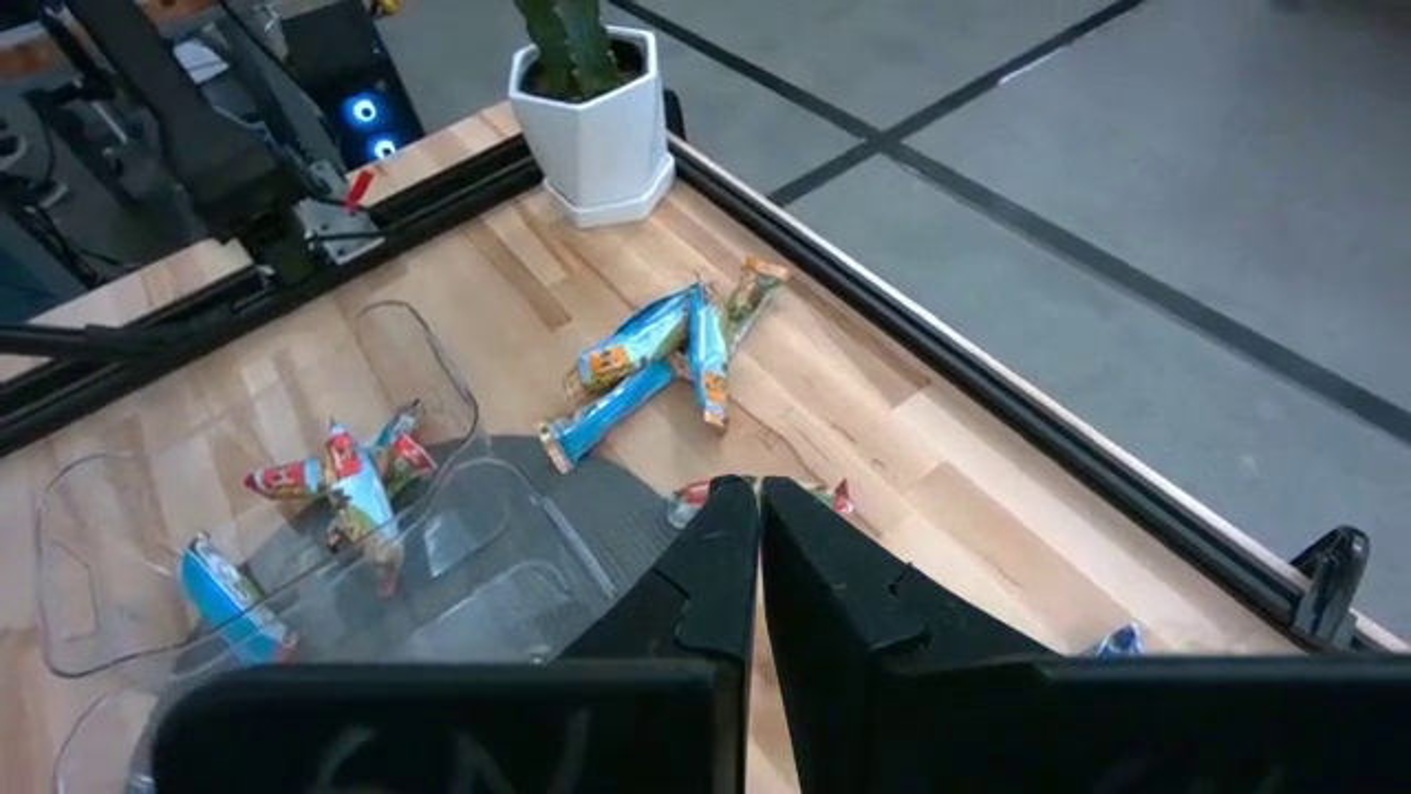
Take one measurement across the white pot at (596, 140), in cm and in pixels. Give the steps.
Actual size ≈ 12.3 cm
Edges: (526, 138), (661, 118)
Size in pixels = √((661 − 526)² + (138 − 118)²) = 136 px
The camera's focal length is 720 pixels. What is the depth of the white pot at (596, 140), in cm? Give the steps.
Depth = focal length × actual size / size in pixels = 720 × 12.3 / 136 = 65.1 cm
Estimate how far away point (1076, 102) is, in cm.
216.2
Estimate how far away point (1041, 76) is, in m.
2.265
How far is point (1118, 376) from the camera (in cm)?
153.1
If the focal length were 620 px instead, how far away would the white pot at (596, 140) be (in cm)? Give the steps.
Depth = focal length × actual size / size in pixels = 620 × 12.3 / 136 = 56.1 cm
